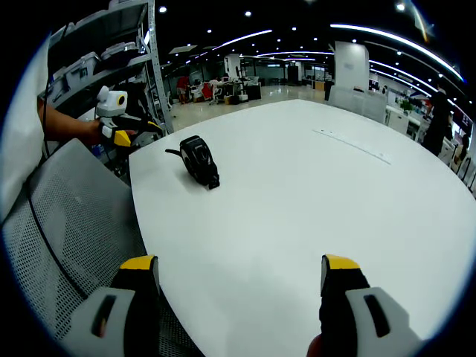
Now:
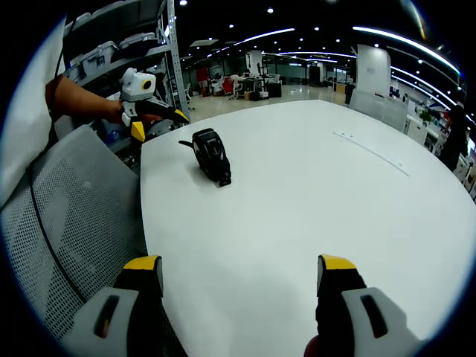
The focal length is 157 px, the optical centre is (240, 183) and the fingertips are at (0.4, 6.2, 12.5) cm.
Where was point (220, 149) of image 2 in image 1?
[207, 154]
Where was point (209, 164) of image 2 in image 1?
[198, 169]
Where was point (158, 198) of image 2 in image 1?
[151, 205]
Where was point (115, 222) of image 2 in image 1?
[112, 232]
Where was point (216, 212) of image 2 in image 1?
[208, 213]
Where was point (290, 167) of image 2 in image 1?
[274, 167]
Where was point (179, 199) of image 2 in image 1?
[172, 204]
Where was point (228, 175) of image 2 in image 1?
[216, 178]
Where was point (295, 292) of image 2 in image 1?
[294, 291]
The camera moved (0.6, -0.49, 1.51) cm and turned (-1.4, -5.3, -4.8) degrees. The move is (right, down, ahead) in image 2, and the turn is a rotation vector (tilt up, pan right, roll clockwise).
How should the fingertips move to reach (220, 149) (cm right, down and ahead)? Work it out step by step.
Same point in image 1: (207, 154)
Lens distortion: small
Without the rotation = (207, 154) rotated by (1.4, 5.3, 4.8) degrees = (224, 148)
Shift in x = 224 - 220 = 4 px, too small to triangulate
Depth ≈ 26.7 cm
Right of the camera ≈ -3.5 cm
Down from the camera ≈ -5.9 cm
Offset = (right, down, depth) - fingertips = (-3.5, -5.9, 26.7) - (0.4, 6.2, 12.5) = (-3.9, -12.1, 14.2) cm
Between the fingers? no
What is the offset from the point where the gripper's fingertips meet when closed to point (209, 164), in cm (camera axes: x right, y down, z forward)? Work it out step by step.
Same point in image 1: (198, 169)
Lens distortion: small
Without the rotation = (198, 169) rotated by (1.4, 5.3, 4.8) degrees = (215, 163)
Shift in x = 215 - 209 = 6 px, too small to triangulate
Depth ≈ 27.1 cm
Right of the camera ≈ -5.5 cm
Down from the camera ≈ -3.2 cm
Offset = (right, down, depth) - fingertips = (-5.5, -3.2, 27.1) - (0.4, 6.2, 12.5) = (-5.9, -9.4, 14.6) cm
Between the fingers? no
